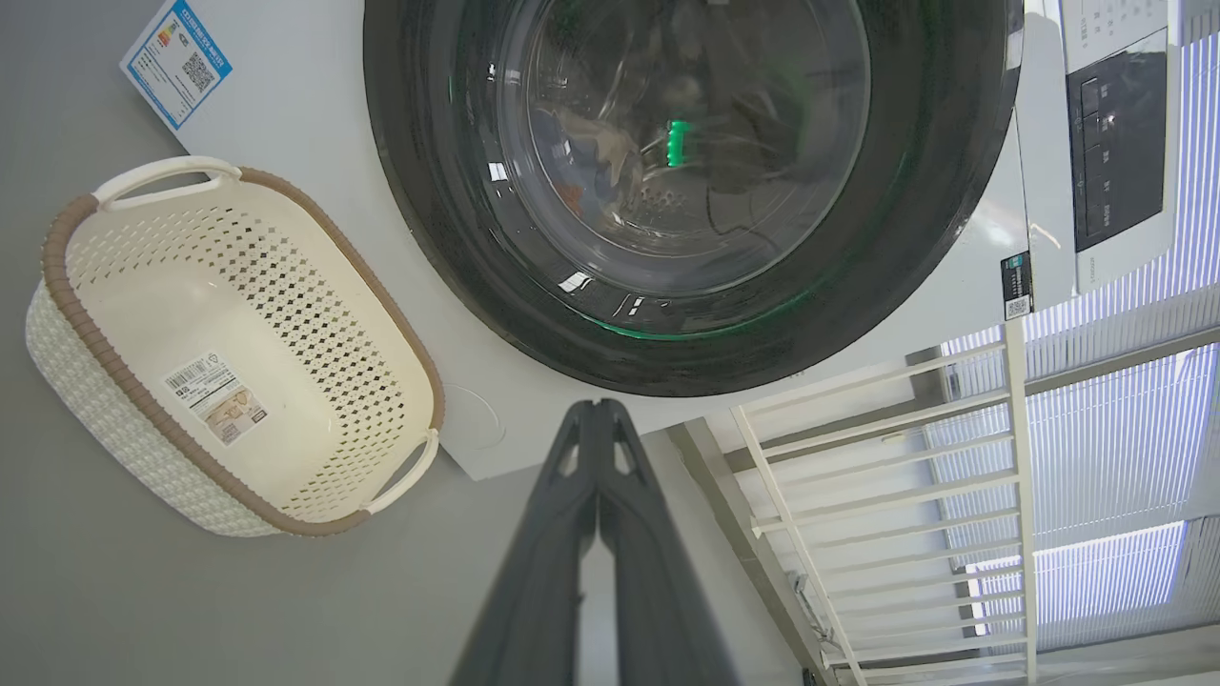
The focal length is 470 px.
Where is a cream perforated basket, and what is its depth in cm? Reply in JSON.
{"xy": [226, 351], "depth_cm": 43.0}
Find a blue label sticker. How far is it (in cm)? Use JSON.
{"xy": [179, 68], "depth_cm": 39.3}
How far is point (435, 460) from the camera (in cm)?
60.8
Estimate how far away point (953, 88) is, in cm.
29.3
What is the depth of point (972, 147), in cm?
30.1
